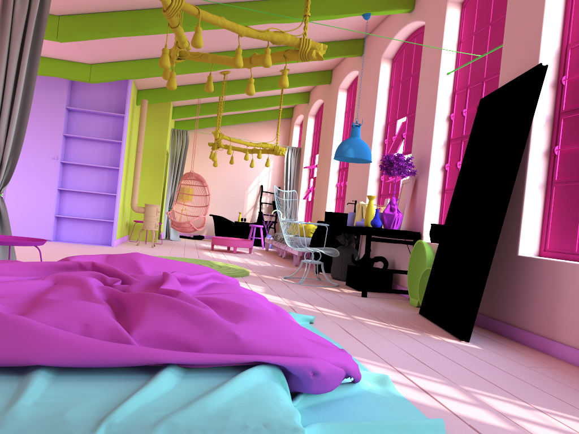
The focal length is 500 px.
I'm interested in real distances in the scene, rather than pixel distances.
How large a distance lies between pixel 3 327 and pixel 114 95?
820 cm

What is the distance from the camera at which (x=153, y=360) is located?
1661 mm

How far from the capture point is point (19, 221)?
8516 mm

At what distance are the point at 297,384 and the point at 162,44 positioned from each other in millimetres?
6693

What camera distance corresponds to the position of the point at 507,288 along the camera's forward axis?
14.1ft

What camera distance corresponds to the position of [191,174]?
10.8 meters

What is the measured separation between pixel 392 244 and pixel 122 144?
5.08m

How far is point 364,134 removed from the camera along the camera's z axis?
833 cm

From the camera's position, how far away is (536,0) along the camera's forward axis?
432cm

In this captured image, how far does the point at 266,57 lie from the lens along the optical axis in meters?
4.57

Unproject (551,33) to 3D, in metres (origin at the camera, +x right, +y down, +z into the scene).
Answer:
(2.20, -1.60, 4.22)

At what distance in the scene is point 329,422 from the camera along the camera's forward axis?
1.92 metres

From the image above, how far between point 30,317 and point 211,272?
49.0 inches

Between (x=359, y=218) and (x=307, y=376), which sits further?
(x=359, y=218)

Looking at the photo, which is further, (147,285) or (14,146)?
(14,146)

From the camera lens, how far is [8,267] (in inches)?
97.2

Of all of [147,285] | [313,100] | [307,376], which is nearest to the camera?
[307,376]

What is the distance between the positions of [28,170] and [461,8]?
23.5 ft

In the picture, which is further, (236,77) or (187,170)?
(187,170)

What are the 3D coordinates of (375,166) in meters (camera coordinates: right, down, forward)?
(1.37, -0.90, 7.98)

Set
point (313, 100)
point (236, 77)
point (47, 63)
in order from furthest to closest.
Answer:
1. point (313, 100)
2. point (236, 77)
3. point (47, 63)

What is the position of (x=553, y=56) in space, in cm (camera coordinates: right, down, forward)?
(223, -141, 423)

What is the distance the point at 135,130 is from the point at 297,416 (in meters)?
9.73
